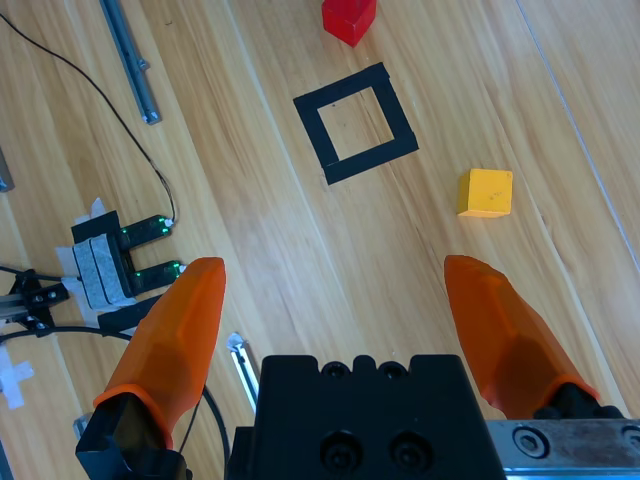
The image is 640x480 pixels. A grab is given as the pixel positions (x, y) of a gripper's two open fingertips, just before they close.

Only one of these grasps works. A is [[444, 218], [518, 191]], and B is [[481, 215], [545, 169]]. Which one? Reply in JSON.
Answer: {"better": "A", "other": "finger_hits_object"}

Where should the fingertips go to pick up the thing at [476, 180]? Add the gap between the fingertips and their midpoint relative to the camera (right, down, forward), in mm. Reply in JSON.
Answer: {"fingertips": [[443, 199], [515, 193]], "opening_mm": 71, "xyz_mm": [161, -52, 393]}

